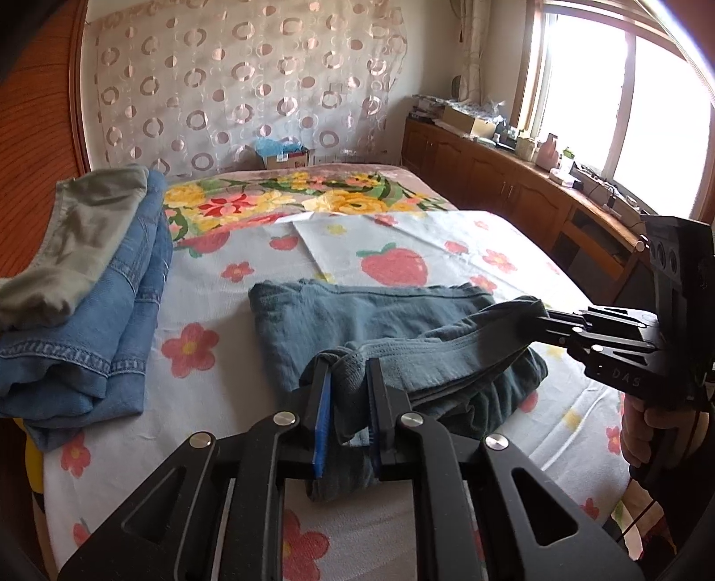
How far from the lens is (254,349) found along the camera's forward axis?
0.669 ft

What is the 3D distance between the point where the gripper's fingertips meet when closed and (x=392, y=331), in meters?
0.087

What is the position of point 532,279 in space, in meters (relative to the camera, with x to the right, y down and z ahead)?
(0.243, -0.031, 0.311)

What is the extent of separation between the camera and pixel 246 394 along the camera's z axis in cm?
17.7

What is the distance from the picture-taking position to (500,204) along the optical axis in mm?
1319

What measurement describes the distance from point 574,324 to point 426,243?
226 mm

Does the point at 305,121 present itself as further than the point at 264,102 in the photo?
Yes

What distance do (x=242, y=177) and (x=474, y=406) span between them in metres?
1.251

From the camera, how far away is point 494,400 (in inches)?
6.37

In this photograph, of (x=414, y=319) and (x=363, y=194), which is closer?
(x=414, y=319)

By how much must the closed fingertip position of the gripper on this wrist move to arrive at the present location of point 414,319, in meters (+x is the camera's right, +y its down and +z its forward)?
(0.052, -0.021, 0.089)

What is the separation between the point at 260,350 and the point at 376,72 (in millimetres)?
2073

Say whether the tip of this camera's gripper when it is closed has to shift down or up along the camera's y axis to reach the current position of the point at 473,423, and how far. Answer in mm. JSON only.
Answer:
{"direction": "down", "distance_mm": 45}

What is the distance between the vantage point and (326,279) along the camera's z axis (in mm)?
269

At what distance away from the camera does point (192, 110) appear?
1.215 metres

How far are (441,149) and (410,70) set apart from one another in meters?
0.726

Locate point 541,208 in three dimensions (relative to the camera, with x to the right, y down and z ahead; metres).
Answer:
(0.952, -0.472, 1.083)

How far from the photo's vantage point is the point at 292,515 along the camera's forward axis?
0.123 m

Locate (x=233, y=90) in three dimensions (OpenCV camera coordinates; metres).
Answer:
(-0.737, -1.335, 1.242)

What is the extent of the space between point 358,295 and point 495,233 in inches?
11.33

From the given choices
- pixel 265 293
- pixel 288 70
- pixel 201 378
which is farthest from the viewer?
pixel 288 70

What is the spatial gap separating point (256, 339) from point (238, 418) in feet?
0.221

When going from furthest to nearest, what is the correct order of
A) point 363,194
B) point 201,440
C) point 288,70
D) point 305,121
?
point 305,121 → point 288,70 → point 363,194 → point 201,440

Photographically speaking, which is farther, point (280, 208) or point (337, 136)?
point (337, 136)

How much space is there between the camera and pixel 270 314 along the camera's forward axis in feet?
0.647

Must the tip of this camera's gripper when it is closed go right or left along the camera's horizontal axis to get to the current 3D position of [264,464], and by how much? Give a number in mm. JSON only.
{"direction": "left", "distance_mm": 21}

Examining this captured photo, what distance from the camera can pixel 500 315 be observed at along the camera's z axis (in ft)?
0.514
